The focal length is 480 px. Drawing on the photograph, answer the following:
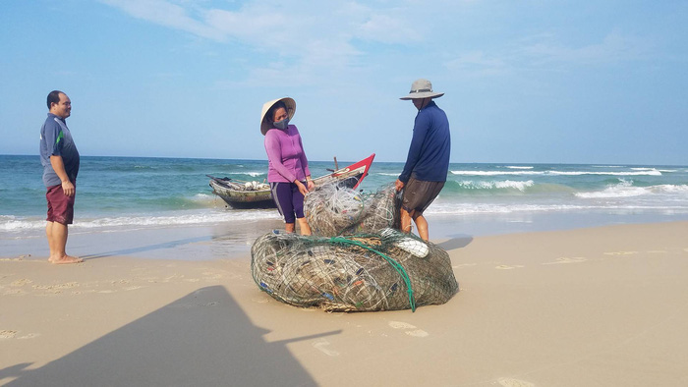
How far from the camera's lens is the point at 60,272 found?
17.8 feet

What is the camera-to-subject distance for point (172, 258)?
6.50 metres

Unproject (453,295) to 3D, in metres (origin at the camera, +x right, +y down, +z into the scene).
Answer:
(0.98, 0.91, 4.32)

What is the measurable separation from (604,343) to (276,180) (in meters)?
3.57

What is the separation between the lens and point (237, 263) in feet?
19.8

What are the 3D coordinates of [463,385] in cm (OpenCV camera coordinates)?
(65, 105, 263)

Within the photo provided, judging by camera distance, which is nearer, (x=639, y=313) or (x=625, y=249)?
(x=639, y=313)

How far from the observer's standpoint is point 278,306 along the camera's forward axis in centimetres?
396

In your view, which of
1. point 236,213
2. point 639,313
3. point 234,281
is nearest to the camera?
point 639,313

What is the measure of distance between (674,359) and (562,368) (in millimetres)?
744

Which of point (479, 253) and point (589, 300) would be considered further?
point (479, 253)

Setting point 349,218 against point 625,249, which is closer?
point 349,218

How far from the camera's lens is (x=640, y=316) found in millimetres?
3697

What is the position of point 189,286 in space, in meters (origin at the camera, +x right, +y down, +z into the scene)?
(-1.53, 0.92, 4.77)

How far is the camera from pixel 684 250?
6613 millimetres

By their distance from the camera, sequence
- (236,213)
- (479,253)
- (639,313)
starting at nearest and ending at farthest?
(639,313) < (479,253) < (236,213)

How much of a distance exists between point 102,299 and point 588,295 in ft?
14.2

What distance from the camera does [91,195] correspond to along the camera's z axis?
18031 millimetres

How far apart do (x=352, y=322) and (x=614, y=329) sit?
6.11 feet

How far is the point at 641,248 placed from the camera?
273 inches

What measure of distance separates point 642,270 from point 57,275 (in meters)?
6.42

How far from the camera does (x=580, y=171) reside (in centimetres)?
5612

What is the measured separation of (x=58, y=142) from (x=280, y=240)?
318cm
